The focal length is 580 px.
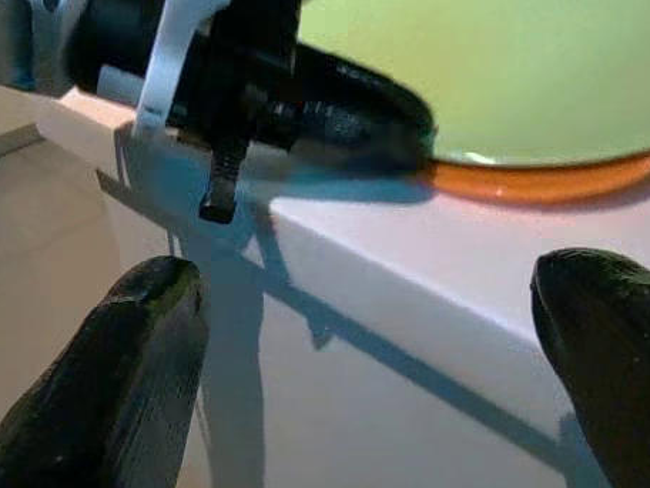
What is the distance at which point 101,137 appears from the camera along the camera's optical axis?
313 millimetres

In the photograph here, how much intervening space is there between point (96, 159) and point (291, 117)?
171mm

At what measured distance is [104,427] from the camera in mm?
60

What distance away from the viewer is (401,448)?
0.267 metres

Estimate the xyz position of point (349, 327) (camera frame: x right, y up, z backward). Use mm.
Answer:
(10, -36, -249)

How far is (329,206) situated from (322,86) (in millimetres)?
49

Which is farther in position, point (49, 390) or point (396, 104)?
point (396, 104)

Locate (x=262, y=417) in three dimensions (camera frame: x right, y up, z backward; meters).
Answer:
(-0.041, -0.112, -0.373)

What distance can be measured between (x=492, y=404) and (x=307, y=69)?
5.44 inches

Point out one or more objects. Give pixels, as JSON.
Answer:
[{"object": "green plate", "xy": [553, 24]}]

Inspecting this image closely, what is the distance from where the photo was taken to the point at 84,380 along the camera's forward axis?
0.213 feet

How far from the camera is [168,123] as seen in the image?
0.651 ft

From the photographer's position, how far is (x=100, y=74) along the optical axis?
7.82 inches

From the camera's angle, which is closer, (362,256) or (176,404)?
(176,404)

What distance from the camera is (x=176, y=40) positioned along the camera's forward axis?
0.587ft

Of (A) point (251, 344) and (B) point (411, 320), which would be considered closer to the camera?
(B) point (411, 320)

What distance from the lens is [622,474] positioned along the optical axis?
0.257 ft
